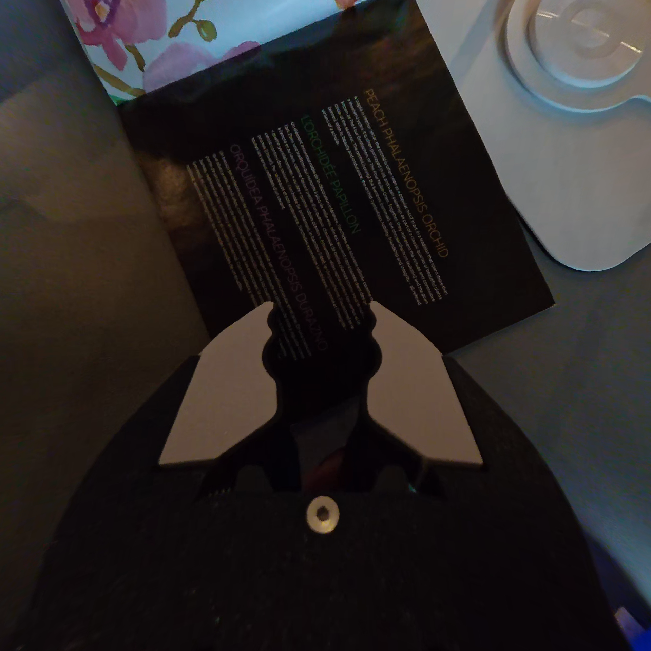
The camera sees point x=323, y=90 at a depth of 0.150 metres.
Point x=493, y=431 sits 0.068 metres from the camera.
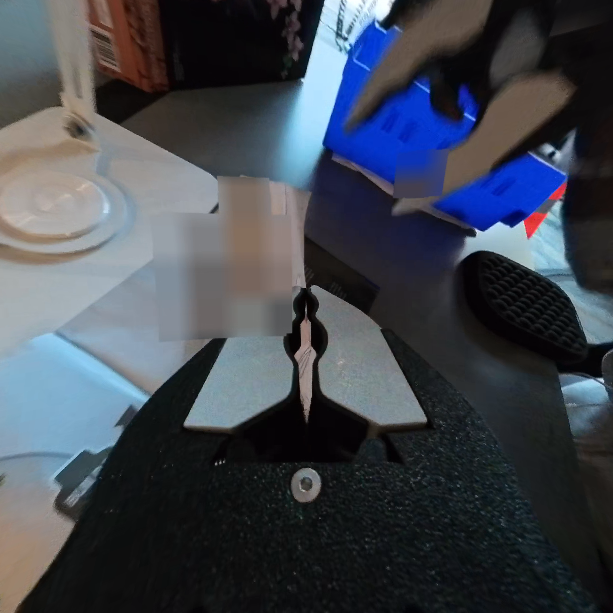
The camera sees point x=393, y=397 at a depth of 0.071 metres.
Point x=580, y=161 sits 0.221 metres from the camera.
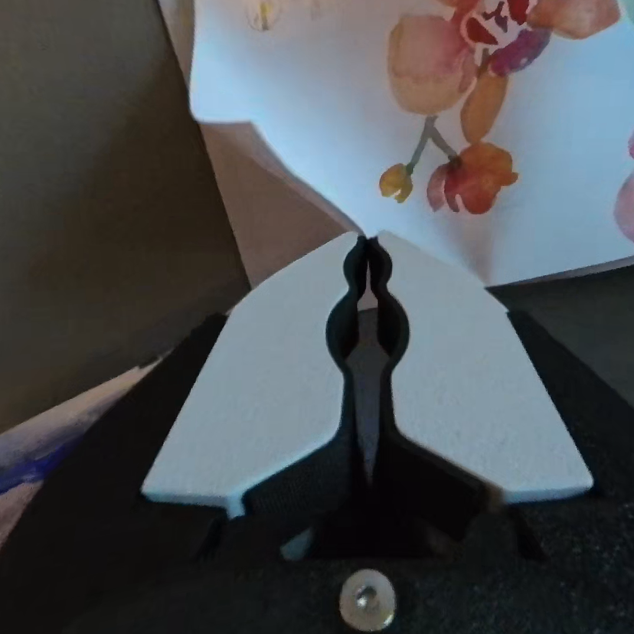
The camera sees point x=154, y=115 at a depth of 0.194 metres.
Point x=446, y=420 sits 0.074 metres from the camera.
